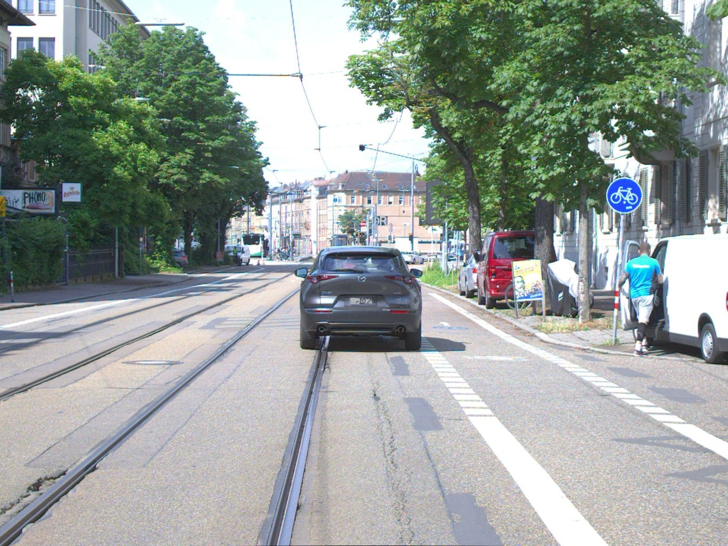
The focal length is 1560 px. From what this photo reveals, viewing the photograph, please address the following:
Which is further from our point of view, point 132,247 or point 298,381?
point 132,247

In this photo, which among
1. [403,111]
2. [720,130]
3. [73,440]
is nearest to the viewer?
[73,440]

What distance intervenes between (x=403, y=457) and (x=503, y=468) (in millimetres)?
878

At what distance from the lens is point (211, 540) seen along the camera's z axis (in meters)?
8.06

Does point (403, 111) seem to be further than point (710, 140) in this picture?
Yes

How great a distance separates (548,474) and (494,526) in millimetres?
2082

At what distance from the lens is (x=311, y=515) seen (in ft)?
29.0

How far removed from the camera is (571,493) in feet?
31.7

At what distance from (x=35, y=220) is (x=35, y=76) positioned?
17.2 meters

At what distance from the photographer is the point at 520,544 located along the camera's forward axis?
796 cm

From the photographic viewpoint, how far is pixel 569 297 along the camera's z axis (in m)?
34.8

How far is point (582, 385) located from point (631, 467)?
6625 mm

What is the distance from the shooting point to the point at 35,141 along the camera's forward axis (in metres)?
70.4

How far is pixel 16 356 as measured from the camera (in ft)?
69.4

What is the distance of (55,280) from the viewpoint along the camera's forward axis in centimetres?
5714

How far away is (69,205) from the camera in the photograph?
208 ft

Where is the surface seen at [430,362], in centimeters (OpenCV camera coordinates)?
(86, 116, 2034)

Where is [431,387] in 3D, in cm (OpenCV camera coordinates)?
(73, 123, 1681)

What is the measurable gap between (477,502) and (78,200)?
55424mm

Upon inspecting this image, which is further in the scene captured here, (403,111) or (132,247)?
(132,247)

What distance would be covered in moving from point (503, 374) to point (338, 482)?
8.74 m

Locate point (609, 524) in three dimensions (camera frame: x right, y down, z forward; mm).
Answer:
(1378, 1400, 8754)

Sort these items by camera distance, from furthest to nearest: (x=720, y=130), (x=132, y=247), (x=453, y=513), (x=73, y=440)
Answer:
(x=132, y=247)
(x=720, y=130)
(x=73, y=440)
(x=453, y=513)
